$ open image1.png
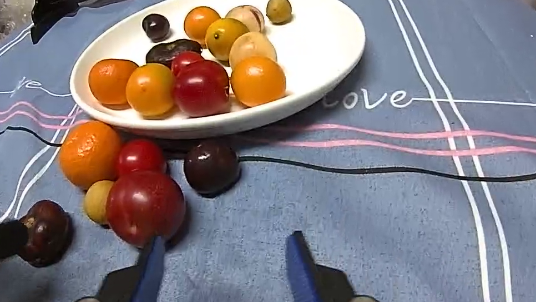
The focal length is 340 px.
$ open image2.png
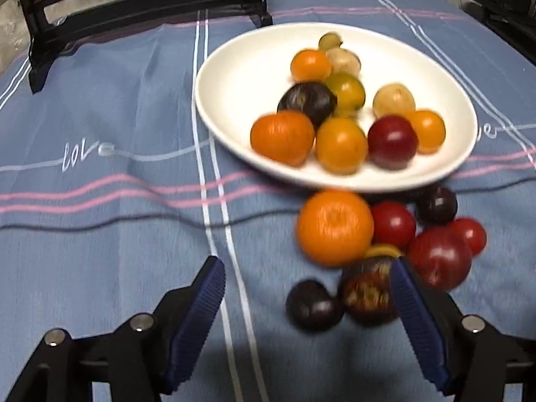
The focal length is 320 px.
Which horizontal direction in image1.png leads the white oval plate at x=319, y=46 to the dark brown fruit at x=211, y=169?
left

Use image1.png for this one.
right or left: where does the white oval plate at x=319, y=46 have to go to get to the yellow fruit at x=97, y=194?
left

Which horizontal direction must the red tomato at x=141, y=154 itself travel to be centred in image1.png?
right

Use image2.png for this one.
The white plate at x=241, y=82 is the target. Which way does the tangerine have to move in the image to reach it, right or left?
left

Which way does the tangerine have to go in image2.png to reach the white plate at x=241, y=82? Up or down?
up

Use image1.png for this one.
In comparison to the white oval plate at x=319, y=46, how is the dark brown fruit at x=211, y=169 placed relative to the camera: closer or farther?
closer

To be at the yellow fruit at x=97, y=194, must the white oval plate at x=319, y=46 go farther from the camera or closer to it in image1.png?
closer

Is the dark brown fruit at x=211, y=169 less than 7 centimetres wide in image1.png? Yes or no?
yes

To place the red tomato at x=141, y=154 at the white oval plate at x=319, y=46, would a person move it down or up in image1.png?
up

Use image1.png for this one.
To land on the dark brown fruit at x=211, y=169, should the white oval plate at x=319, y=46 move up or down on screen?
down

